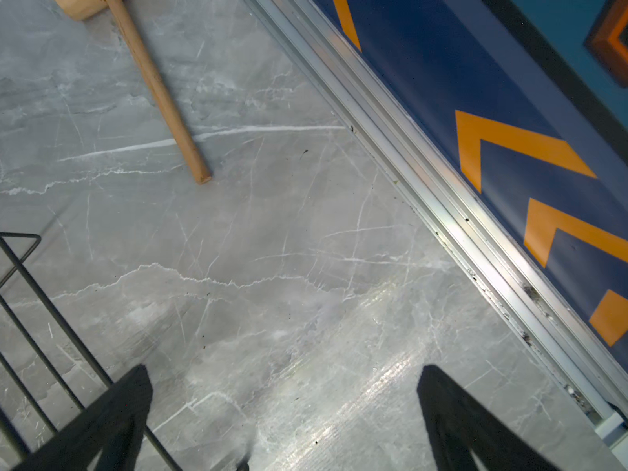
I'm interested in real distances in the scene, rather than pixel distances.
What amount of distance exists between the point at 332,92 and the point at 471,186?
0.500 ft

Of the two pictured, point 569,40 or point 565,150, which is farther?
point 565,150

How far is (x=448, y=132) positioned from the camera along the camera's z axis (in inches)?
9.26

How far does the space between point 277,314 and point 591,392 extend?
25.8cm

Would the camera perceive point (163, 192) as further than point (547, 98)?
Yes

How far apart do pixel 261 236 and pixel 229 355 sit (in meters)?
0.089

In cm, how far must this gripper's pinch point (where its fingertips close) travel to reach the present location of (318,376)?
12.2

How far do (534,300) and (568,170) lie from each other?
4.41 inches

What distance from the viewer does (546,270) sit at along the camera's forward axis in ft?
0.852

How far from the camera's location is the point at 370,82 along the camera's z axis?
24.7 centimetres

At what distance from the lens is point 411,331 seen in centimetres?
20.9

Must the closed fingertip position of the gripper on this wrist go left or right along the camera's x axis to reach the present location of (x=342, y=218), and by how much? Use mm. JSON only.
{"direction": "right", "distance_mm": 32}

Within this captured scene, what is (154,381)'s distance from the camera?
0.197m

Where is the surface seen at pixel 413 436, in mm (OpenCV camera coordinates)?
(73, 140, 209)

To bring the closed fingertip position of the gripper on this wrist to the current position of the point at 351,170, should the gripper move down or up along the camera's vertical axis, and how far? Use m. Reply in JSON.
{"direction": "up", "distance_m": 0.095}

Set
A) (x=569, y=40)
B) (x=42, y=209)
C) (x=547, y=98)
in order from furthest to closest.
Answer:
(x=42, y=209) → (x=547, y=98) → (x=569, y=40)

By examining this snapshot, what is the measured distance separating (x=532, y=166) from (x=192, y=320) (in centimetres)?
26.5

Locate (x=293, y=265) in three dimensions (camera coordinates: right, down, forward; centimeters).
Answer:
(-1.7, 2.2, 20.4)

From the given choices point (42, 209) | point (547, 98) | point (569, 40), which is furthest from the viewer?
point (42, 209)

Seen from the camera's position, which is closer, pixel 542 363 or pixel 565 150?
pixel 565 150

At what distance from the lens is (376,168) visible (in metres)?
0.208

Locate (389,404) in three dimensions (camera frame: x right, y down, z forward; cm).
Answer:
(5.6, 11.8, 20.8)

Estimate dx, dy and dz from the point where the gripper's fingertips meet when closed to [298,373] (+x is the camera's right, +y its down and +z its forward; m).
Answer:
(-0.002, 0.050, 0.109)

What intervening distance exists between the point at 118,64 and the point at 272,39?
4.98 inches

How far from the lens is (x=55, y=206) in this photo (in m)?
0.193

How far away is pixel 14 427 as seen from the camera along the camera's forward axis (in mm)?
191

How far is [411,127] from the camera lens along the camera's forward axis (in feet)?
0.823
